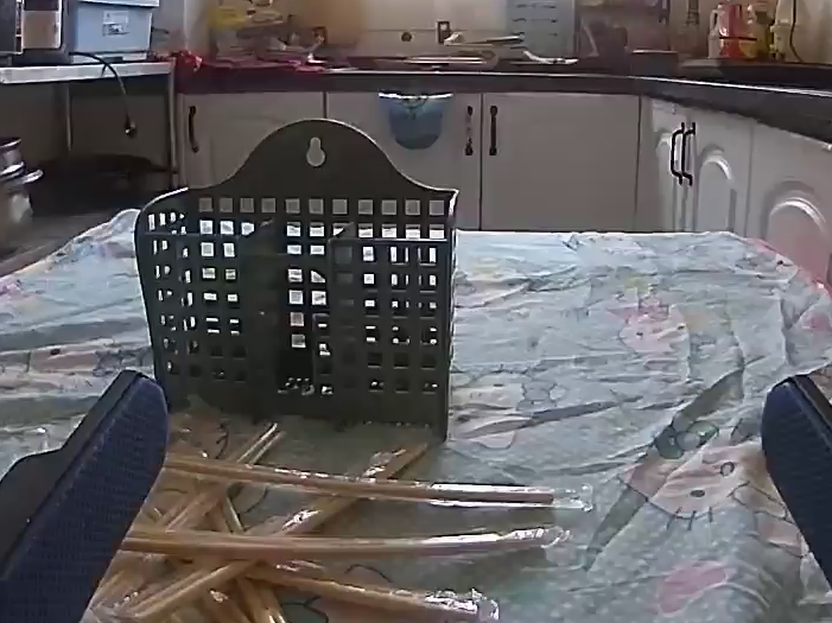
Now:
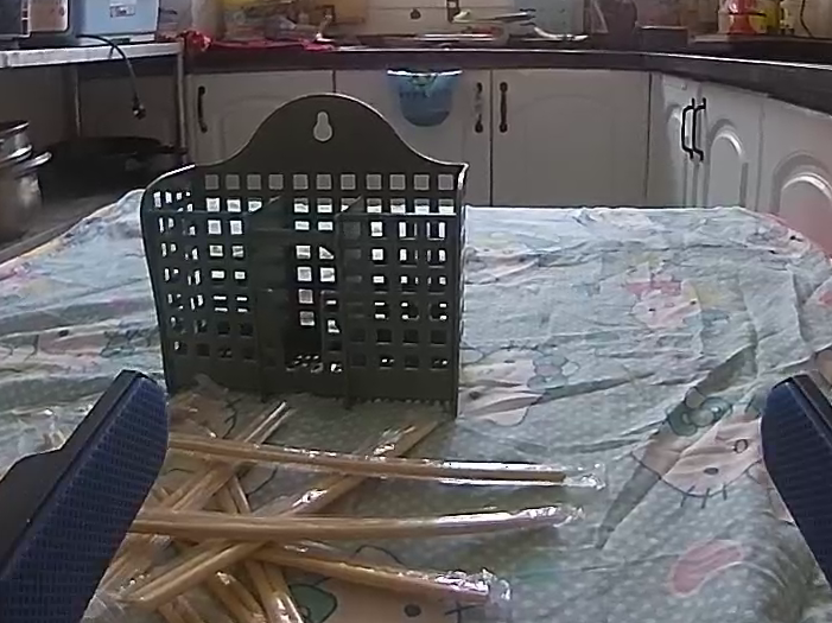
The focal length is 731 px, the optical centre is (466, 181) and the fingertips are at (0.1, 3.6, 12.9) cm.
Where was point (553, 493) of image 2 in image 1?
[542, 515]
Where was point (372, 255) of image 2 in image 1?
[363, 279]
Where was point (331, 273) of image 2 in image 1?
[323, 296]
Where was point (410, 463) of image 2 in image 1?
[400, 484]
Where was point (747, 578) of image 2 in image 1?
[732, 598]
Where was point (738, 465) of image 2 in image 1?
[724, 488]
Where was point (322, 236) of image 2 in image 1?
[314, 260]
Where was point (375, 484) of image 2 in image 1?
[366, 505]
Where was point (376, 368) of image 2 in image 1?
[367, 391]
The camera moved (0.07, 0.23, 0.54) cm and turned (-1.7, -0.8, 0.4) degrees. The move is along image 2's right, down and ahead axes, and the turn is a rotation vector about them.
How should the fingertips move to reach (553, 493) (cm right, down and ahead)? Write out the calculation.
In image 1: (542, 515)
Lens distortion: too large to triangulate
Estimated depth ≈ 30.0 cm
Right of the camera ≈ 3.9 cm
Down from the camera ≈ 13.8 cm
From the fingertips = (right, down, depth) - fingertips = (3.9, 13.8, 30.0) - (0.1, 3.6, 12.9) = (3.8, 10.2, 17.1) cm
Between the fingers? no
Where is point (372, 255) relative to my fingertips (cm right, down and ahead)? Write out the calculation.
In image 1: (363, 279)
Lens distortion: small
Corrected for the turn = (363, 279) rotated by (1.7, 0.8, -0.4) degrees = (374, 258)
Disparity in y = 258 - 255 = 3 px, too small to triangulate
Estimated depth ≈ 37.1 cm
Right of the camera = (x - centre x) * depth / focal length = (372 - 466) * 37.1 / 731 = -4.8 cm
Down from the camera = (y - centre y) * depth / focal length = (255 - 181) * 37.1 / 731 = 3.8 cm
From the fingertips = (right, down, depth) - fingertips = (-4.8, 3.8, 37.1) - (0.1, 3.6, 12.9) = (-4.9, 0.2, 24.2) cm
Between the fingers? no
